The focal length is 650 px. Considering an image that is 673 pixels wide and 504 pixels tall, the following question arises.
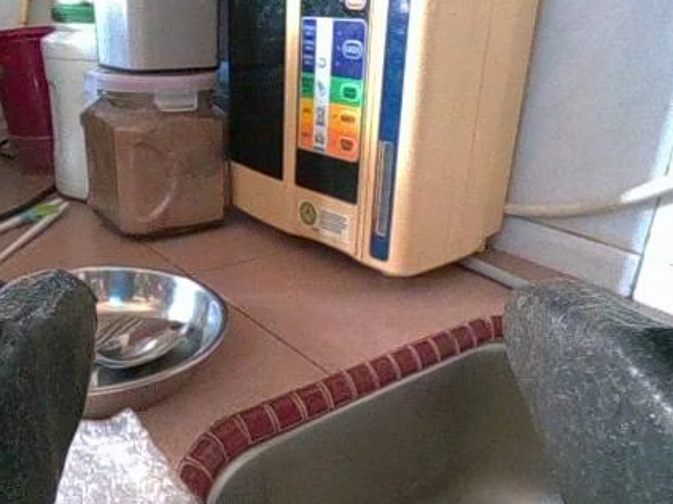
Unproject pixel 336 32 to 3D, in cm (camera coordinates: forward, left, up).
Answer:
(47.7, 0.1, 16.3)

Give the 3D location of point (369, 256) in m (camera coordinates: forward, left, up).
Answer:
(0.499, -0.025, -0.003)

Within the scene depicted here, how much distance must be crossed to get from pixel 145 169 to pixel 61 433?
0.50 meters

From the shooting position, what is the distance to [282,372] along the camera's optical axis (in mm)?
399

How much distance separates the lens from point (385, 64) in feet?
1.48

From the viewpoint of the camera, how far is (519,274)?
1.831 feet

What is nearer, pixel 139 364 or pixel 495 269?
pixel 139 364

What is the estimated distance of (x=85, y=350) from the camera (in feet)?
0.29

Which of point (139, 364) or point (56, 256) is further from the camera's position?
point (56, 256)

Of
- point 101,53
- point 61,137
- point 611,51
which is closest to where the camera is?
point 611,51

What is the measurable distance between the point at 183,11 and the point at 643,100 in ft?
1.26

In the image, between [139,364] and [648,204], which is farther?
[648,204]

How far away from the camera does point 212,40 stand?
59.1 cm

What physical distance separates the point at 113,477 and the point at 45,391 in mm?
210

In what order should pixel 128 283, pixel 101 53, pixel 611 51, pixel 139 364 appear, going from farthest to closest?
pixel 101 53 → pixel 611 51 → pixel 128 283 → pixel 139 364

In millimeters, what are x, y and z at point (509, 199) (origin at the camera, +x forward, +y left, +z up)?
(596, -156, 48)

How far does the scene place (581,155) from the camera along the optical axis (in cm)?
54.0

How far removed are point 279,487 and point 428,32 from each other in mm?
304

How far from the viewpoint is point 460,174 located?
497 millimetres

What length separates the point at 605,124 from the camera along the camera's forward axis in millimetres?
522

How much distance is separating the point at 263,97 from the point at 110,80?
0.14 meters

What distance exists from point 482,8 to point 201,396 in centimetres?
32.7

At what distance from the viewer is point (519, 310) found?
3.92 inches
